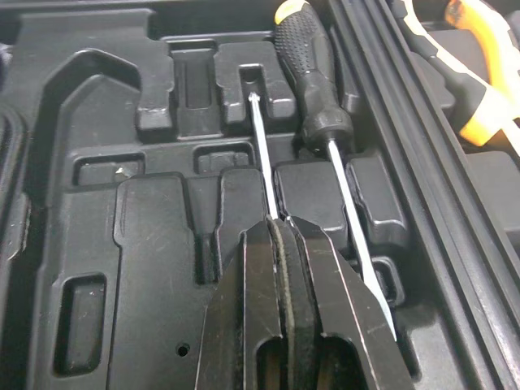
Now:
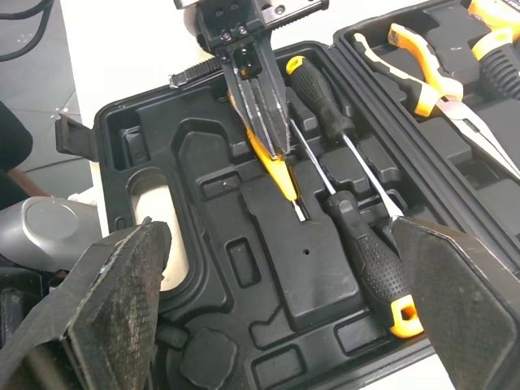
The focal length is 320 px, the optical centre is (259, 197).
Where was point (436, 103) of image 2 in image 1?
[503, 127]
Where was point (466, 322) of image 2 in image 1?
on the gripper
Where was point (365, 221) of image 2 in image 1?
hidden
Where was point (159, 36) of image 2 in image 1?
out of view
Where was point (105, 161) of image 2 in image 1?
out of view
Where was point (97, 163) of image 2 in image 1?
out of view
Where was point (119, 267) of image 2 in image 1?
out of view
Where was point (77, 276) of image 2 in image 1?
out of view
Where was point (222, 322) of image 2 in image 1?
out of view
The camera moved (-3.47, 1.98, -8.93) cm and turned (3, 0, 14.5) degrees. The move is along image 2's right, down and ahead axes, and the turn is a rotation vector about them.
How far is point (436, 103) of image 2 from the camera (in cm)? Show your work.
Same point in image 1: (503, 127)
Lens distortion: small
With the camera's turn undone = (503, 127) rotated by (-3, 0, -14.5) degrees = (477, 86)
Parallax in x = 477 - 436 = 41 px
Pixels from centre = 477 - 259 = 218 px
Depth = (focal length × move right - pixels from centre × move ahead) / parallax = (320 × (-3.47) - 218 × (-8.93)) / 41 = (-1110.4 - (-1946.74)) / 41 = 836.34 / 41 = 20.4 cm
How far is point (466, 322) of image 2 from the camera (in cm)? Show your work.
Same point in image 1: it moves with the camera, so can't triangulate
Depth by eye ≈ 6.6 cm
